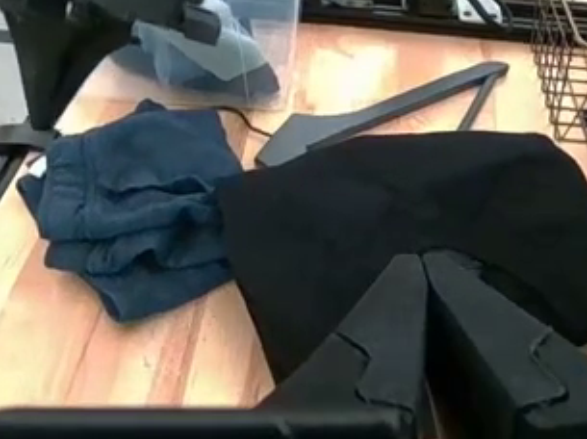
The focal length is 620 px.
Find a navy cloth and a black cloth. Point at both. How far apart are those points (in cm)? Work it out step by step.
Navy cloth: at (120, 201), depth ≈ 45.6 cm
Black cloth: at (480, 195), depth ≈ 47.0 cm
Difference in the image plane ≈ 26.7 cm
Depth difference = 47.0 − 45.6 = 1.4 cm
Total distance = √(difference in the image plane² + depth difference²) = √(26.7² + 1.4²) = 26.7 cm
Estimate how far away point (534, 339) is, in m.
0.07
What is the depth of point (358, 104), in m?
0.63
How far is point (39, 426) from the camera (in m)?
0.04
